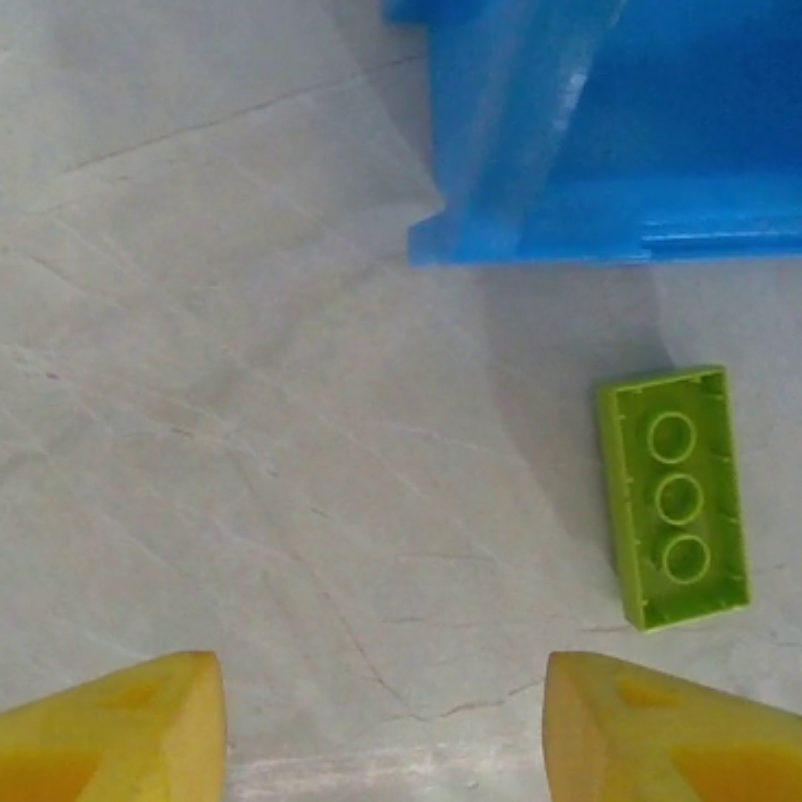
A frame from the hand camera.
Operator: depth of the green brick
[A] 16.1 in
[B] 8.6 in
Robot: [B]
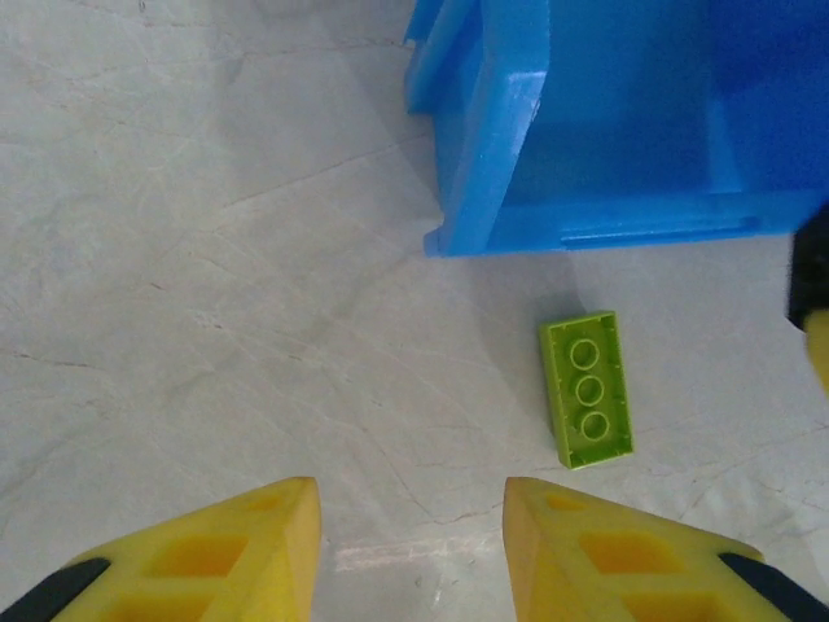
Operator: depth of the green brick
[A] 2.5 in
[B] 8.6 in
[C] 4.6 in
Robot: [B]
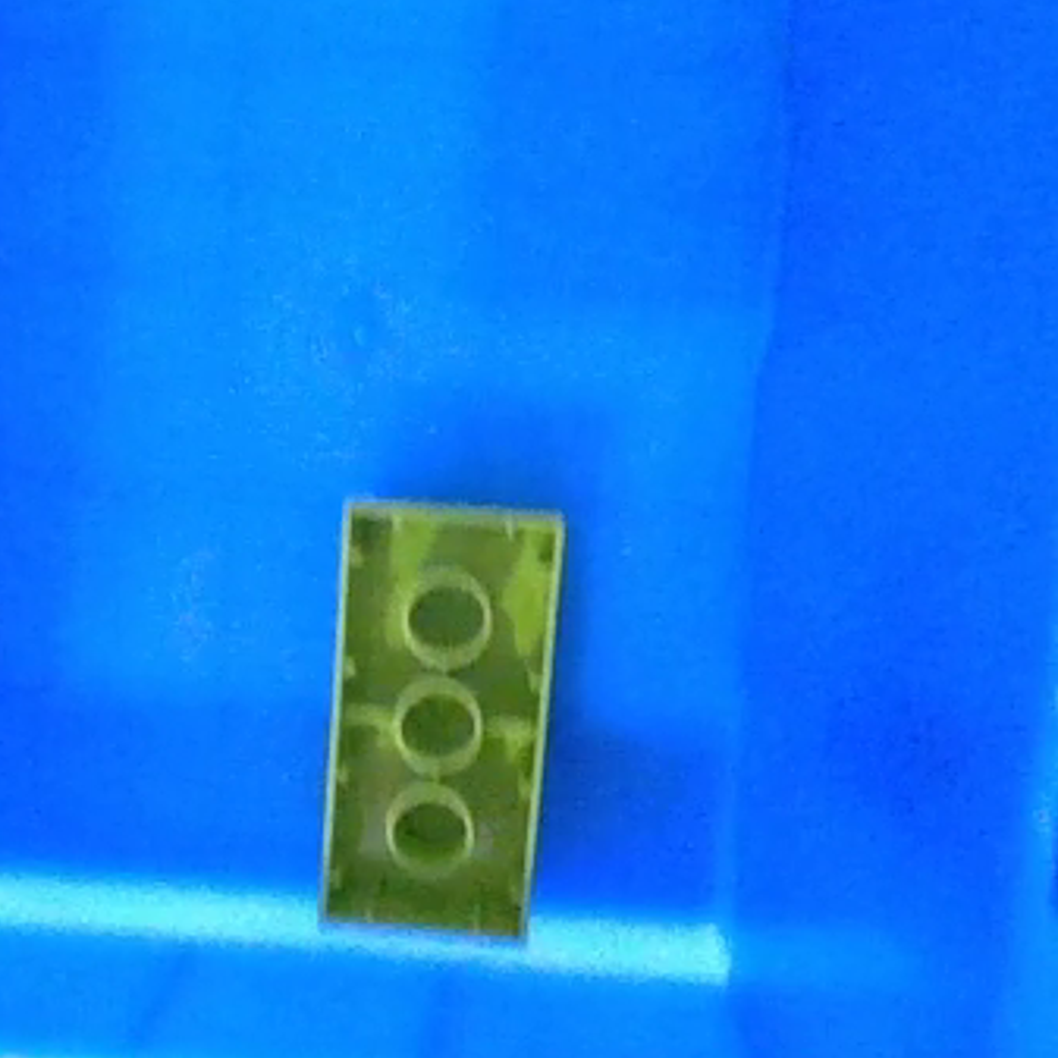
Operator: depth of the lime-green brick @ (450, 591)
[A] 7.1 in
[B] 12.2 in
[C] 21.2 in
Robot: [A]
